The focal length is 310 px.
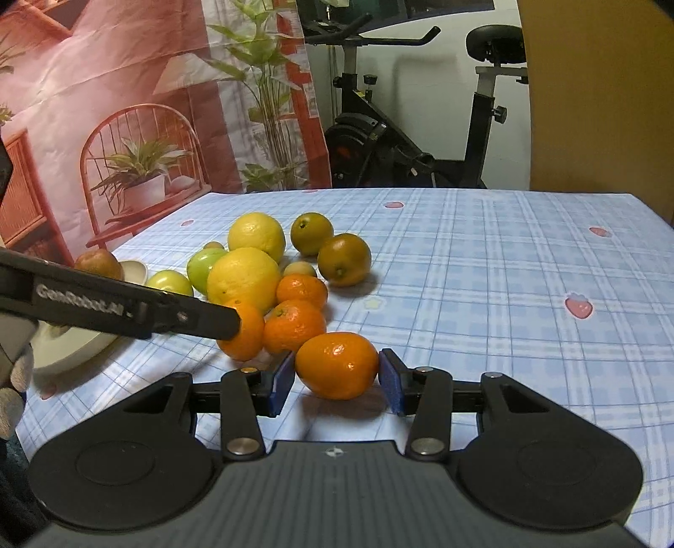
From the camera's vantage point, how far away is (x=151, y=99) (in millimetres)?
729

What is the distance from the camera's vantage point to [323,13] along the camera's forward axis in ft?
4.16

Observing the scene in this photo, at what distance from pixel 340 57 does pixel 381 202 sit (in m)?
1.41

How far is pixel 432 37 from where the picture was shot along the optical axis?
2.935ft

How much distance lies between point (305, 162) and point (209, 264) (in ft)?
3.33

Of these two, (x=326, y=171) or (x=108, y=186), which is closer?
(x=108, y=186)

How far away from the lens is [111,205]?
0.76 m

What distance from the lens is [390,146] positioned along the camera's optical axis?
3.654ft

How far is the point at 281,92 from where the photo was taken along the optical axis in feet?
3.29

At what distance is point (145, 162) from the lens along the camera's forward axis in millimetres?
794

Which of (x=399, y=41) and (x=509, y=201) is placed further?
(x=399, y=41)

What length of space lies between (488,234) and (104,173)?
38.78 inches

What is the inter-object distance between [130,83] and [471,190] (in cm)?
96.8

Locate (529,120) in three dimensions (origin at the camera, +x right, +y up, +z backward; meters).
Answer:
(0.708, 0.575, -0.877)

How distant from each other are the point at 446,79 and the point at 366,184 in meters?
0.58

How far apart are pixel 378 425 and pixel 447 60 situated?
133.3cm

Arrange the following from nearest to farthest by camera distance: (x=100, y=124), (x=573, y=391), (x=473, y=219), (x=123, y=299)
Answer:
1. (x=123, y=299)
2. (x=573, y=391)
3. (x=473, y=219)
4. (x=100, y=124)

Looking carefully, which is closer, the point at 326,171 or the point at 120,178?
the point at 120,178

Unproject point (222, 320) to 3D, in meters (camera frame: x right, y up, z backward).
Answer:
(-0.057, -0.021, -0.152)

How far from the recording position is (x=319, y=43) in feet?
2.82

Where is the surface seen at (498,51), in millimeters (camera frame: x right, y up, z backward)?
(432, 597, -581)

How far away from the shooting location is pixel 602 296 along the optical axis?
0.18m

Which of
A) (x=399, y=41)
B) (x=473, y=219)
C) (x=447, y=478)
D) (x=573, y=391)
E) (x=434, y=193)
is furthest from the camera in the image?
(x=399, y=41)
